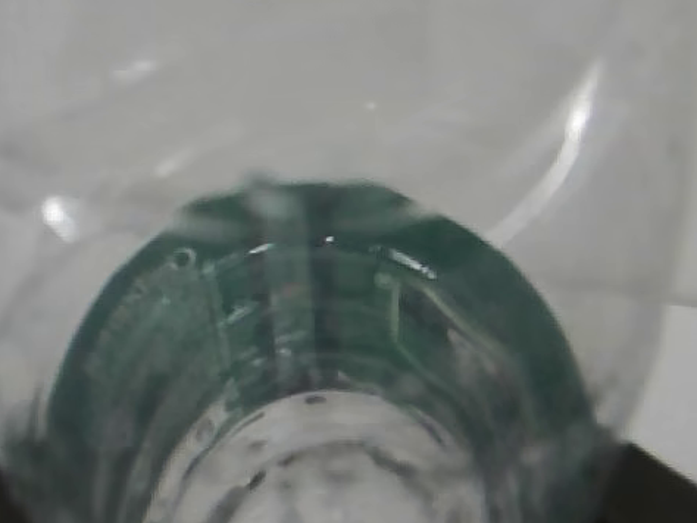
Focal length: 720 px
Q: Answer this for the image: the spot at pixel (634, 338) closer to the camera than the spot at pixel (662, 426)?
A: Nope
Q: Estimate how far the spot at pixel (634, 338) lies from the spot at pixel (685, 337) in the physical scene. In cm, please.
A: 3.6 centimetres
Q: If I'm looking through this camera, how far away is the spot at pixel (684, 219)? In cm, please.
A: 51.7 centimetres
